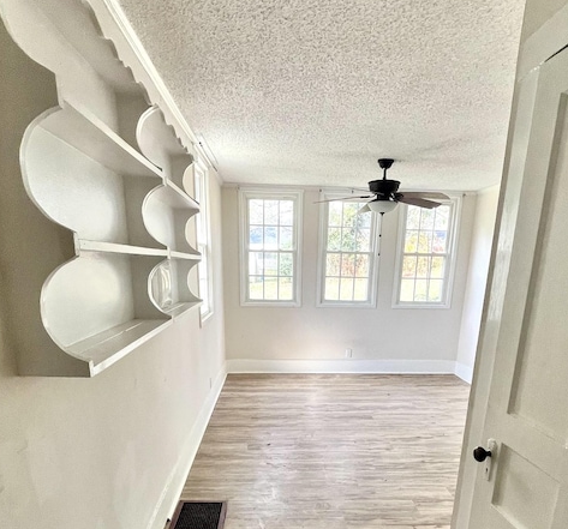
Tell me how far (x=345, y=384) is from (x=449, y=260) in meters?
2.16

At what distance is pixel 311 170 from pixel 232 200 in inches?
48.7

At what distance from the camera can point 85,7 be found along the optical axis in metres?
0.59

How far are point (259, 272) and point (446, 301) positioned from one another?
8.54ft

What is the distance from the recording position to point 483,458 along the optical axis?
0.95m

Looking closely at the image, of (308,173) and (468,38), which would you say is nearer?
(468,38)

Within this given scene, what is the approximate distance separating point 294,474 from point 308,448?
299mm

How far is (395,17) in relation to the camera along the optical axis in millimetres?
820

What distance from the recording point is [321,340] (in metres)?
3.97

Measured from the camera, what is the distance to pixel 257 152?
2.31m

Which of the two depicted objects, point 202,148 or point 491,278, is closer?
point 491,278

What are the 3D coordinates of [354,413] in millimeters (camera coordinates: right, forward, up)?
(759, 3119, -1490)

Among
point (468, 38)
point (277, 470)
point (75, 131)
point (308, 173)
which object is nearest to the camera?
point (75, 131)

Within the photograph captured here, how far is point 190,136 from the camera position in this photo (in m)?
1.93

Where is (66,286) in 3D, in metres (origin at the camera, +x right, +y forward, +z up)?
(-0.61, 0.83, -0.05)

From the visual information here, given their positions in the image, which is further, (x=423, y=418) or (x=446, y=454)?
(x=423, y=418)

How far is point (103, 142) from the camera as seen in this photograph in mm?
741

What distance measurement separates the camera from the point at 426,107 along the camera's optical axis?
1.42 metres

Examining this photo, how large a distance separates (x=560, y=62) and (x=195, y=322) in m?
2.50

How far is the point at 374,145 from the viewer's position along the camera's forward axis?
2.06m

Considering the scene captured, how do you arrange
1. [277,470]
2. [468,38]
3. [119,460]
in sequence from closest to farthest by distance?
[468,38], [119,460], [277,470]

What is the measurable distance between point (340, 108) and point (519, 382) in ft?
4.73

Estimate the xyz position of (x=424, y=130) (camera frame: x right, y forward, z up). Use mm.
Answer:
(955, 1723, 922)
